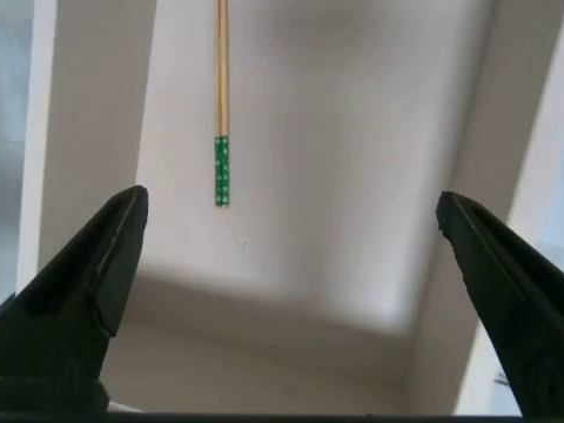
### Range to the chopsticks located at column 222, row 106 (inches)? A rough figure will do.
16

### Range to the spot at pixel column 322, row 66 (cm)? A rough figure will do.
38

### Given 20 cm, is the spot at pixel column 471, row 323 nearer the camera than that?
No

